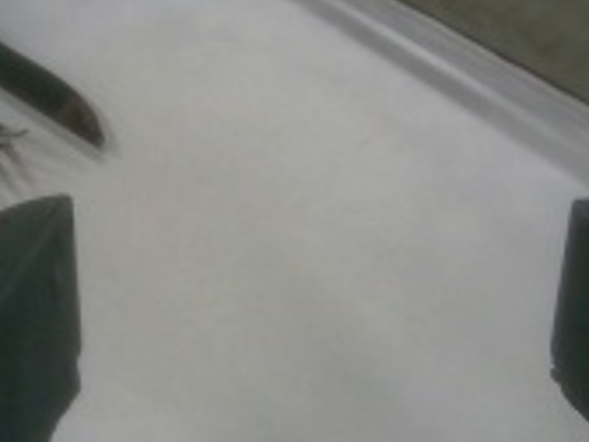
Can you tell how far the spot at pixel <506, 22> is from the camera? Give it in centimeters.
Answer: Depth: 23.0 cm.
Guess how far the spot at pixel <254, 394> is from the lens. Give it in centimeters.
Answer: Around 18.2 cm.
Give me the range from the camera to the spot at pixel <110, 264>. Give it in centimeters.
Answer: About 20.7 cm from the camera.
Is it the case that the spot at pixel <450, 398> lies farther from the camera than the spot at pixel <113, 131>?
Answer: no
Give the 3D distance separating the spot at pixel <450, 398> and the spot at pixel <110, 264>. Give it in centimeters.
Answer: Estimated: 9.5 cm.
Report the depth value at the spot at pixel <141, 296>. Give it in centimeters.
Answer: I'd say 20.0 cm.
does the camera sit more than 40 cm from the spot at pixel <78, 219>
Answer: no
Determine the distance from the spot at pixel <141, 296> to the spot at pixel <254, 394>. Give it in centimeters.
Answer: It's about 4.2 cm.
